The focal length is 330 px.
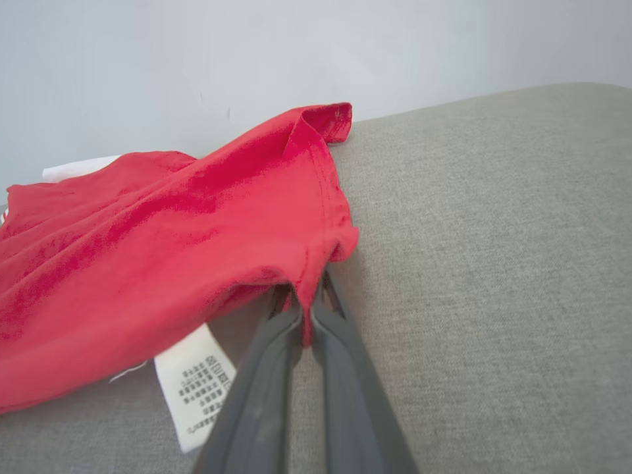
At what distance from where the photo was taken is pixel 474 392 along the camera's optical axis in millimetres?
128

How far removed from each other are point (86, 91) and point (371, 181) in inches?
20.97

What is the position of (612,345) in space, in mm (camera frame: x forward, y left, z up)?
(128, -122, -45)

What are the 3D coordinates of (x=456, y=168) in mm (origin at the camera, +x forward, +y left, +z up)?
(239, -104, 51)

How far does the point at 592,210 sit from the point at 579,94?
0.724ft

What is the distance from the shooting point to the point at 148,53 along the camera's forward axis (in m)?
0.48

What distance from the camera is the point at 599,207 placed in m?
0.18

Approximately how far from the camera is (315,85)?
19.89 inches

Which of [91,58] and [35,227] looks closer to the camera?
[35,227]

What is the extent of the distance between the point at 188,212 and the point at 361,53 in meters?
0.39

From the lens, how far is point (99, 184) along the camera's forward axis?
1.065ft

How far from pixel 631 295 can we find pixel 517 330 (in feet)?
0.19

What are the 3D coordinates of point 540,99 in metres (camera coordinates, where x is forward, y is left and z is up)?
(0.323, -0.230, 0.141)

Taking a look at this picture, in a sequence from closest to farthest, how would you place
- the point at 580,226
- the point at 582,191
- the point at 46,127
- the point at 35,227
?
1. the point at 580,226
2. the point at 582,191
3. the point at 35,227
4. the point at 46,127

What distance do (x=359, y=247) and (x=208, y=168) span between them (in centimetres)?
14.0

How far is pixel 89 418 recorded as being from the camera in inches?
5.98

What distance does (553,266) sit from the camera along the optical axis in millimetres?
160

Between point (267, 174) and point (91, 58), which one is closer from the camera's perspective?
point (267, 174)

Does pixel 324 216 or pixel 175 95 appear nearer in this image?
pixel 324 216

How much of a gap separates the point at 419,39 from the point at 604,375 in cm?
48.5

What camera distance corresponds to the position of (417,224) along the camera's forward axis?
20.0cm

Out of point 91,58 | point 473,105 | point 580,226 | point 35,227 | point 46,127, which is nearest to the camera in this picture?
point 580,226

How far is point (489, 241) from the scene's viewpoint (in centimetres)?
17.9
